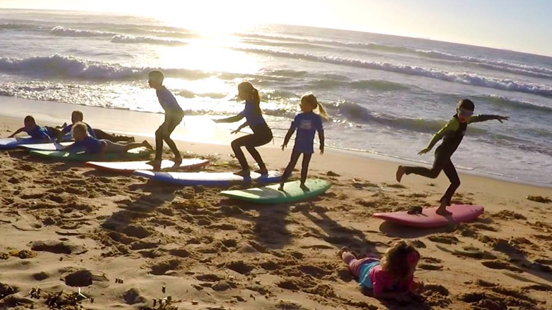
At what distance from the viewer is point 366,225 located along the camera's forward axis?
7240mm

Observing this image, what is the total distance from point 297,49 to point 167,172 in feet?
103

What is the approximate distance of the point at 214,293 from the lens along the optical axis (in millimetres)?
4849

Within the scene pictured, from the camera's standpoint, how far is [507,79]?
33656 mm

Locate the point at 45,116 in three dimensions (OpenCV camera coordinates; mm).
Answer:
(-5489, -925, 14777)

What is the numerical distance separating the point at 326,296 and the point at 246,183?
12.6ft

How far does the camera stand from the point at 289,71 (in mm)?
26968

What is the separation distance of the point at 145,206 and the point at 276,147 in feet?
17.9

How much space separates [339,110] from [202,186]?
1029cm

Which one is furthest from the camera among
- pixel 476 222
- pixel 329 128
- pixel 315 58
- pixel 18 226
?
pixel 315 58

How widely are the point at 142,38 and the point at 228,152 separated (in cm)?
2756

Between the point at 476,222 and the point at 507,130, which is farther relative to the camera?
the point at 507,130

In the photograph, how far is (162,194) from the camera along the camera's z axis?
801 centimetres

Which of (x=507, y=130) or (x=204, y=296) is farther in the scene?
(x=507, y=130)

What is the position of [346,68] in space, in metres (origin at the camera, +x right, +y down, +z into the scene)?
(3.77, -4.54, 29.89)

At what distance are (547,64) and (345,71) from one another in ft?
129

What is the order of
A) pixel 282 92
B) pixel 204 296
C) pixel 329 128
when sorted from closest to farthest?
pixel 204 296
pixel 329 128
pixel 282 92

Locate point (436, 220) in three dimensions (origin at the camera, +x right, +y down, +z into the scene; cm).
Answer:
(211, 86, 725)

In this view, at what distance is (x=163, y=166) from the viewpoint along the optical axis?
30.9 ft

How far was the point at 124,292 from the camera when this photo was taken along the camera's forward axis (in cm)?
477

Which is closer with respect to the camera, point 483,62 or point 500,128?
point 500,128

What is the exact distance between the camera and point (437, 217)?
7.34 metres

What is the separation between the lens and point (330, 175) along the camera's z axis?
10.0 metres
